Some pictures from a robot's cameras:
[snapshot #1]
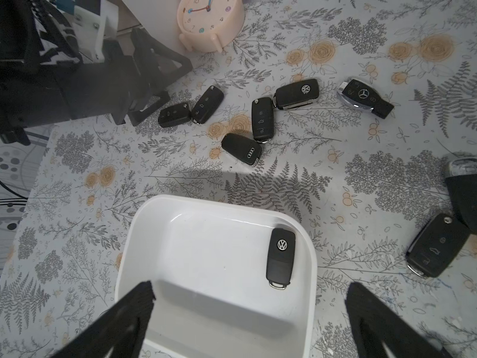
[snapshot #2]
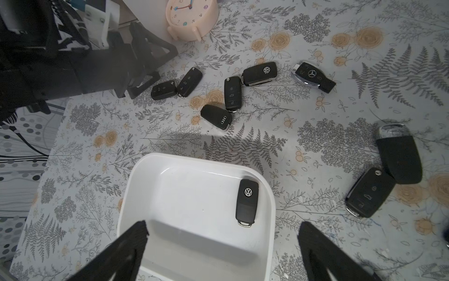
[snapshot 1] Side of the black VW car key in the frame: right.
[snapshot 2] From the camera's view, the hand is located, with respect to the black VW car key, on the left.
